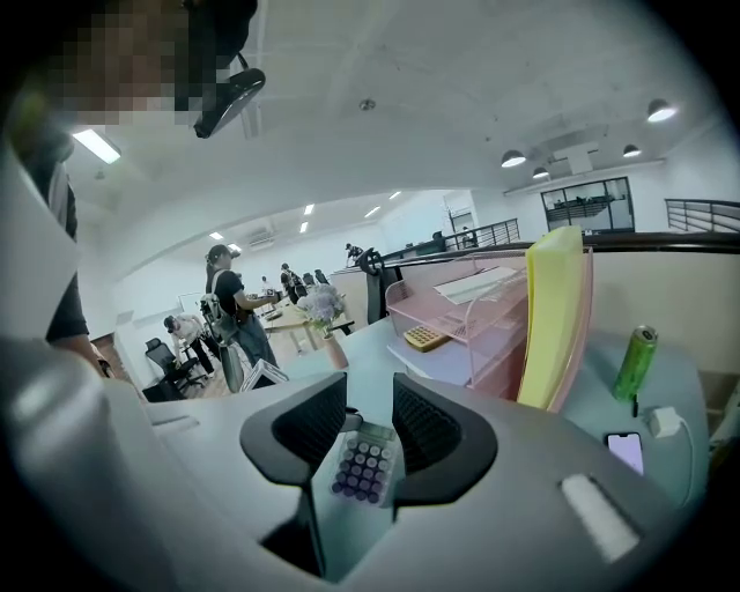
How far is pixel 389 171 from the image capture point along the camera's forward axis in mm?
2881

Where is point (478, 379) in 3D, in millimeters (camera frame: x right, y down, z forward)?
(150, 129, 208)

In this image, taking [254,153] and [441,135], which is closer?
[254,153]

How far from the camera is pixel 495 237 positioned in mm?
4915

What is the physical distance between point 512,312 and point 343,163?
319.0cm

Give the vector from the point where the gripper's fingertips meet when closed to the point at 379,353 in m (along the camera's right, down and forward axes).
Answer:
(0.037, 0.197, 0.543)

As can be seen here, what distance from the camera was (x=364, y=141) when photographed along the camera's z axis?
2.534m

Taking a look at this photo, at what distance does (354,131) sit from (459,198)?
12.399 feet

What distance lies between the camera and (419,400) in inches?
3.00

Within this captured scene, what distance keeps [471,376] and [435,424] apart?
0.191 m

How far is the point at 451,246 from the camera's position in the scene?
4.420 metres

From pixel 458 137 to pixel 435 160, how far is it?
1001 millimetres

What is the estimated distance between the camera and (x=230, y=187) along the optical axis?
1.858 m

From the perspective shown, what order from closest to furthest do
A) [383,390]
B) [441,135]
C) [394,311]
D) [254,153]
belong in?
[394,311], [383,390], [254,153], [441,135]

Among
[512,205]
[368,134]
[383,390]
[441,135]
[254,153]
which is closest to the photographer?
[383,390]

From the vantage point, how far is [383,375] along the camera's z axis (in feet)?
1.705

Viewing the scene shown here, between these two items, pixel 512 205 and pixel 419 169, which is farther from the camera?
pixel 512 205

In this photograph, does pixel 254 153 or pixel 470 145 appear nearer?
pixel 254 153

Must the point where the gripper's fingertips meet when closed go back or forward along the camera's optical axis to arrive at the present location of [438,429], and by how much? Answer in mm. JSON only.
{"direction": "back", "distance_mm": 44}

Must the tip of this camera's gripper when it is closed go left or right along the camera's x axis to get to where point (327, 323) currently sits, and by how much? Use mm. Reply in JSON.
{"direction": "left", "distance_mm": 125}

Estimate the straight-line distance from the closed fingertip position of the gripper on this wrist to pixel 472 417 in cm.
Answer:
7.0

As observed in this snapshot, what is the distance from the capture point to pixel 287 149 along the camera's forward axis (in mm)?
2079

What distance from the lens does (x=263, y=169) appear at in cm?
200.6

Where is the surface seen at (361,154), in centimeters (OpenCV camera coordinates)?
(-18.7, -234.0, 257.7)

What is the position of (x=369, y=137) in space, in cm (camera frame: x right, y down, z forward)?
(-4.9, -273.7, 254.2)

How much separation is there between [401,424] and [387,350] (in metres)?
0.587

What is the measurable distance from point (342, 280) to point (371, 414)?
1.888 metres
